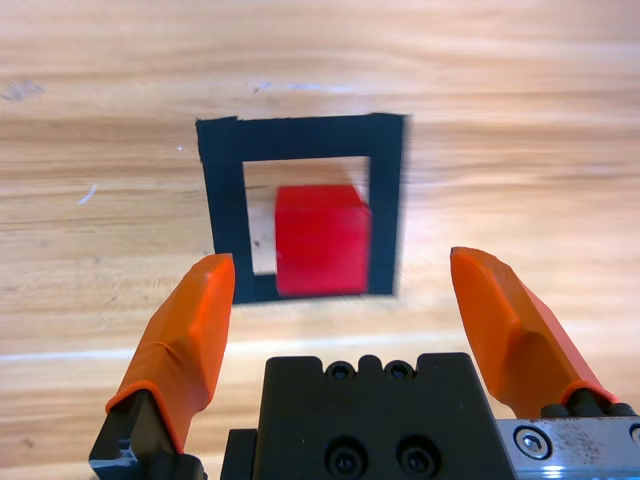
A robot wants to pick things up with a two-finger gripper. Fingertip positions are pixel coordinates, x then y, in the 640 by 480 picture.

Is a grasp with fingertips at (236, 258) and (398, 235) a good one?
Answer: Yes

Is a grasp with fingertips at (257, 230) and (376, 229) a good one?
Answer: Yes

